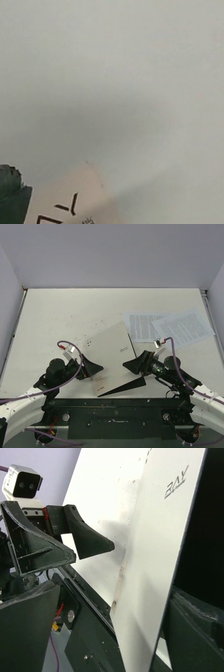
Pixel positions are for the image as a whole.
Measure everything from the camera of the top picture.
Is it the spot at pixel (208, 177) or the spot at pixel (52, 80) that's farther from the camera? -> The spot at pixel (208, 177)
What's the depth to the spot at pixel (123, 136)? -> Approximately 0.189 m
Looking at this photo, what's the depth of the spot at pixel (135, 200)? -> Approximately 0.196 m
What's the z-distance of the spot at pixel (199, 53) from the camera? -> Approximately 0.191 m
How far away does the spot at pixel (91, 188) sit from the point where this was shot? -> Approximately 0.187 m
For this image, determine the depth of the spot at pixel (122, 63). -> Approximately 0.183 m
